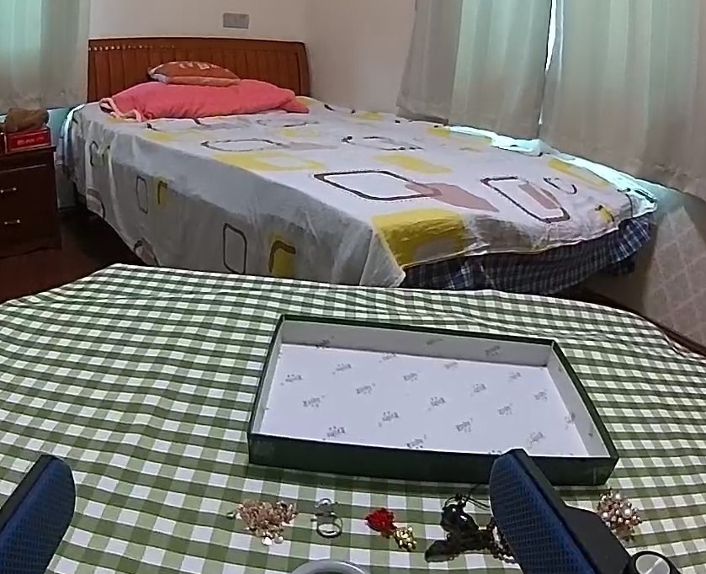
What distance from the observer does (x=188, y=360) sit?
0.54 metres

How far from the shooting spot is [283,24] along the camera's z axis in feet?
9.46

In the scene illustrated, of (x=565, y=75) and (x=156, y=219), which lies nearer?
(x=156, y=219)

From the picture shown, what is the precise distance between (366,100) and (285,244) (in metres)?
2.03

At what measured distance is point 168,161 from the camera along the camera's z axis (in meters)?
1.35

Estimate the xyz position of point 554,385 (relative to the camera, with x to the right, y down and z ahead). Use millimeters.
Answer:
(238, 111, 562)

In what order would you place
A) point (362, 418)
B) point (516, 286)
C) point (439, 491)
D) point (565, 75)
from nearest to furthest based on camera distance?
point (439, 491) → point (362, 418) → point (516, 286) → point (565, 75)

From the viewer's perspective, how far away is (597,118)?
1750 mm

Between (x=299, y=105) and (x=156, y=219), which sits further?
(x=299, y=105)

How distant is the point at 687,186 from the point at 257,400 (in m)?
1.79

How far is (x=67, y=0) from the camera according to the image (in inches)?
74.18

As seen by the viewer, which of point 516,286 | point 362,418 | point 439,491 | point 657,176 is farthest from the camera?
point 657,176

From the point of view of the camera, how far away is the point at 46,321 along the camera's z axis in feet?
1.85

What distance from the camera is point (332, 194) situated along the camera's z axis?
3.116ft

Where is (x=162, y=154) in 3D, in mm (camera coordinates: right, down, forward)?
(-539, -390, 1386)

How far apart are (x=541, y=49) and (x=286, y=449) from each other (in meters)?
2.05

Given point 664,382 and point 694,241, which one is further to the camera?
point 694,241

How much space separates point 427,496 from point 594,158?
1787mm

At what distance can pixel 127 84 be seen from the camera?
2.31m

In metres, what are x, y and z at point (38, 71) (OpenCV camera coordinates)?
(-1.443, -1.053, 1.955)

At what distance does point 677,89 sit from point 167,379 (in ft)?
6.13

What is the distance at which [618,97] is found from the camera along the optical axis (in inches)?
65.18

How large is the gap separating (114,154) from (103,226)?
2.609 ft
